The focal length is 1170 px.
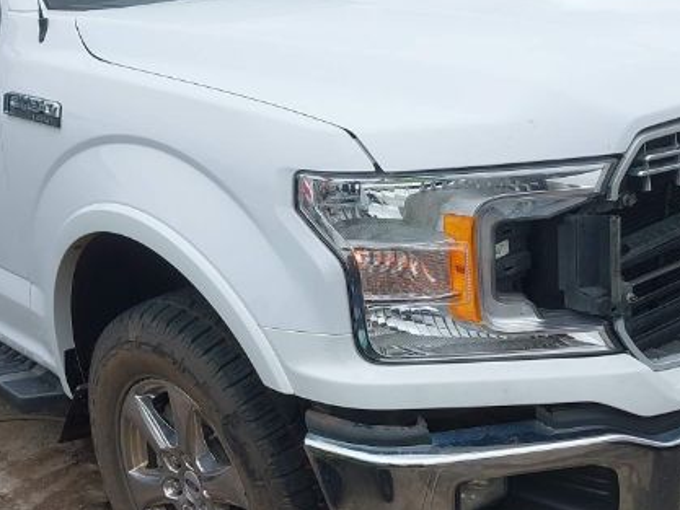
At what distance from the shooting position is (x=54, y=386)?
3.33 m

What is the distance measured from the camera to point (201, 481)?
269cm

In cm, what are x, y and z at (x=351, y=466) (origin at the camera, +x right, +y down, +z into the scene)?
(2, 40, 221)

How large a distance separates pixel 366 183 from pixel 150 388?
0.95m

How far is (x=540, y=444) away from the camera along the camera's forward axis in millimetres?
2141

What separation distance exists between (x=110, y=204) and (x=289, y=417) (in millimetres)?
652

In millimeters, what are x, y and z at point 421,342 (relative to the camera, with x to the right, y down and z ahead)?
(151, 164, 2187)

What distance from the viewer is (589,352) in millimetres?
2157

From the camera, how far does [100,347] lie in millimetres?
2872

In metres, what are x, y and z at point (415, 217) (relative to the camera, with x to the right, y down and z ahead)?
(0.14, -0.07, 2.15)

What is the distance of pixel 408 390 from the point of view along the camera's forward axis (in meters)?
2.14

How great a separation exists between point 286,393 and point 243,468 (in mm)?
261

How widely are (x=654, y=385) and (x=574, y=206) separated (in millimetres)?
353

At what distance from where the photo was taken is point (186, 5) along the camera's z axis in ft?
9.62

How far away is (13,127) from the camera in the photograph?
3.04m

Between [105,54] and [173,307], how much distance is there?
64cm

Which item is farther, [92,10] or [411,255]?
[92,10]

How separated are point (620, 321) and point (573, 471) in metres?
0.30

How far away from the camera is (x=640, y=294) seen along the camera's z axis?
242cm
